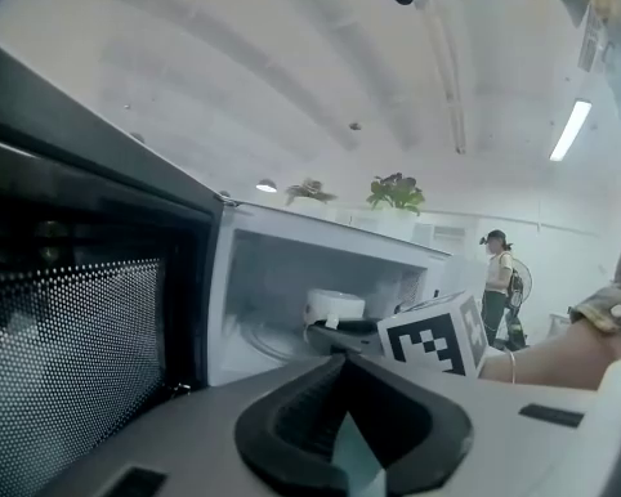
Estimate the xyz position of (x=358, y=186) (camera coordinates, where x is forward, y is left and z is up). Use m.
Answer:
(4.110, -1.046, 1.403)

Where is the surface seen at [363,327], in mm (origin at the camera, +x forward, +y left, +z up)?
(250, -72, -111)

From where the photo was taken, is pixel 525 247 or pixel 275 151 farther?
pixel 275 151

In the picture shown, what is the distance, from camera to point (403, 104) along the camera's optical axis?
245.4 cm

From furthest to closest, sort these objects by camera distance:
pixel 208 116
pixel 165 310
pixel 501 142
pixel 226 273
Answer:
pixel 208 116 > pixel 501 142 > pixel 226 273 > pixel 165 310

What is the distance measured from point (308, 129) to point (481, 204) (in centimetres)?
370.7

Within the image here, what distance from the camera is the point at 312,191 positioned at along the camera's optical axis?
328 mm

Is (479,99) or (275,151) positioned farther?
(275,151)

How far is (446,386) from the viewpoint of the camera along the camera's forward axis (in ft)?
0.172

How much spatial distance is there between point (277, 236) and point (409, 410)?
0.679 feet

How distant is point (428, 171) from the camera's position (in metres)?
3.239

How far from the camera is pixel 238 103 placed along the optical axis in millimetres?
3253

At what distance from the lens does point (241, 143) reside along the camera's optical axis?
449.9 cm

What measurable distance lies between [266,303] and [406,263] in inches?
13.21

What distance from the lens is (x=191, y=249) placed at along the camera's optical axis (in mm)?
163

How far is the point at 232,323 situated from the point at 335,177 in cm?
459.9

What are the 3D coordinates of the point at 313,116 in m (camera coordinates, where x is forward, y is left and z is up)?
(3.377, 0.009, 2.555)

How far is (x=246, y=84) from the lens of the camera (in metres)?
2.780

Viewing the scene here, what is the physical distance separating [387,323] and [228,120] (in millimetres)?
4920

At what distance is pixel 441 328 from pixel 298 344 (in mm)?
266

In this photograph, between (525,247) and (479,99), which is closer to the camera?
(479,99)

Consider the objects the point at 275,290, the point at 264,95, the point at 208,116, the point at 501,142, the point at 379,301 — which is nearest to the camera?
the point at 379,301

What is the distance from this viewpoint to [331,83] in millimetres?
2517
